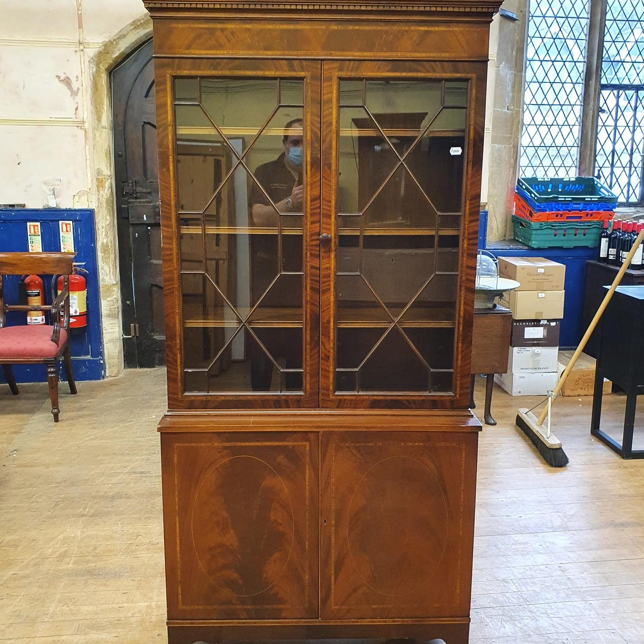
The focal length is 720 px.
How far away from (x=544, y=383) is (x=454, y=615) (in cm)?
311

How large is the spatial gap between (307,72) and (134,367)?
403 cm

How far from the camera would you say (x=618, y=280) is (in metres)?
4.14

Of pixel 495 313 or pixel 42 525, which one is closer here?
pixel 42 525

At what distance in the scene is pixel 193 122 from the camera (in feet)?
7.06

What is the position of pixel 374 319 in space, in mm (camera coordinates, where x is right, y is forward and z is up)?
(166, 2275, 7)

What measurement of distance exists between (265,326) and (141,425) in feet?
8.40

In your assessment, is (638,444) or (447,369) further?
(638,444)

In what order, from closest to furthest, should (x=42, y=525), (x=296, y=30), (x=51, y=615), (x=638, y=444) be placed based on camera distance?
1. (x=296, y=30)
2. (x=51, y=615)
3. (x=42, y=525)
4. (x=638, y=444)

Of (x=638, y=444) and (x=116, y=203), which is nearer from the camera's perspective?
(x=638, y=444)

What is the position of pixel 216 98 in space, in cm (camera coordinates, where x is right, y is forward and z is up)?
(-31, 214, 66)

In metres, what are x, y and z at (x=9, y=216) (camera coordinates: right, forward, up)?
(-2.19, 5.10, 0.74)

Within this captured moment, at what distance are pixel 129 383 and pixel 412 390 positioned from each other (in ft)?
11.5

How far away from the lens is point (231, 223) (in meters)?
2.21

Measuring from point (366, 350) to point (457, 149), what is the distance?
2.22 feet

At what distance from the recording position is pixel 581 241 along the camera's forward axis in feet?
18.8

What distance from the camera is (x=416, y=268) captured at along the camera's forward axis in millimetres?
2256

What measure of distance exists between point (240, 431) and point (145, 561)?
110cm

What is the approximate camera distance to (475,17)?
2077 millimetres

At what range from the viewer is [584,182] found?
19.7 feet

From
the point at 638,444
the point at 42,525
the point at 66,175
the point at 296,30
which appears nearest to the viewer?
the point at 296,30

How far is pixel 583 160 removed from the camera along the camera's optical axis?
244 inches

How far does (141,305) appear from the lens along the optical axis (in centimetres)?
561
